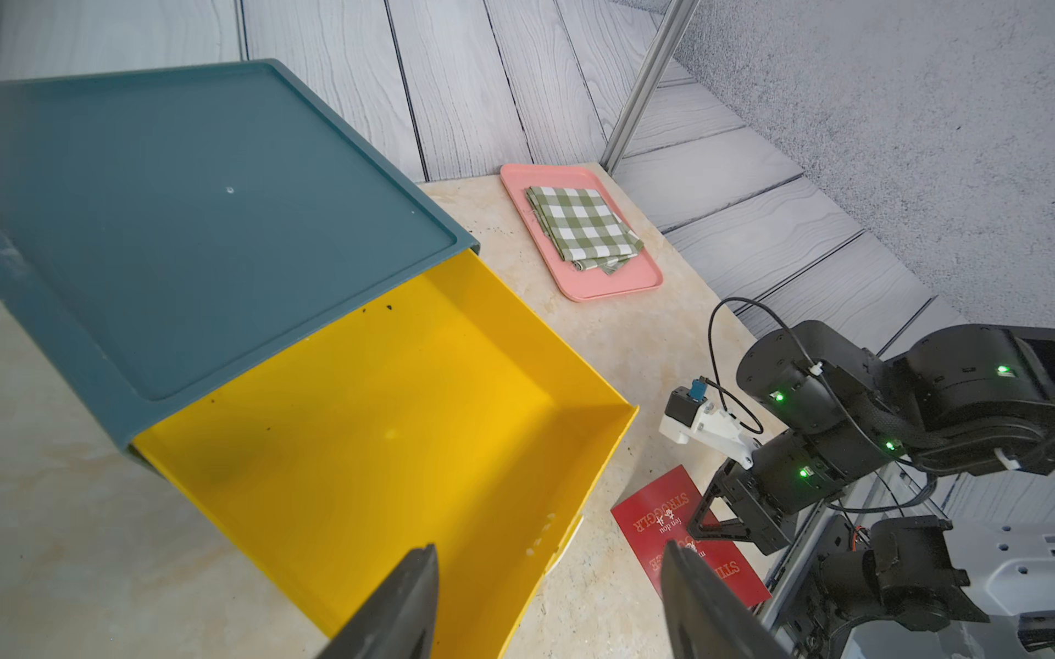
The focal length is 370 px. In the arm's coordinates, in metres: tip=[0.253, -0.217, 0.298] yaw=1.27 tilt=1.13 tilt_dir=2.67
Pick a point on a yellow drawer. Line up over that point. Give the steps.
Yellow drawer: at (370, 428)
Spot straight below the gripper: (450, 603)
Offset right in the picture ≈ -0.065 m
Offset up in the picture ≈ 0.087 m
Picture right, in the arm's axes = (cos(yaw), sin(yaw)) = (cos(1.27), sin(1.27)) = (0.296, 0.955)
Picture up, in the arm's axes = (-sin(yaw), cos(yaw)) = (-0.955, 0.296)
Move = offset right × picture right + offset up × picture up = -0.065 × (0.296, 0.955) + 0.087 × (-0.955, 0.296) = (-0.102, -0.036) m
Goal = tip + move = (0.253, -0.217) + (-0.102, -0.036) = (0.151, -0.253) m
Length of the move = √((-0.102)² + (-0.036)²) = 0.108 m
Already lined up (within 0.02 m)? 0.108 ≥ 0.02, so no
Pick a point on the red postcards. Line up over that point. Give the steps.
Red postcards: at (656, 514)
Spot straight below the gripper: (450, 603)
Offset right in the picture ≈ 0.228 m
Offset up in the picture ≈ 0.089 m
Picture right, in the arm's axes = (cos(yaw), sin(yaw)) = (cos(1.27), sin(1.27)) = (0.296, 0.955)
Picture up, in the arm's axes = (-sin(yaw), cos(yaw)) = (-0.955, 0.296)
Move = offset right × picture right + offset up × picture up = 0.228 × (0.296, 0.955) + 0.089 × (-0.955, 0.296) = (-0.018, 0.244) m
Goal = tip + move = (0.253, -0.217) + (-0.018, 0.244) = (0.235, 0.027) m
Length of the move = √((-0.018)² + 0.244²) = 0.245 m
Already lined up (within 0.02 m)? 0.245 ≥ 0.02, so no
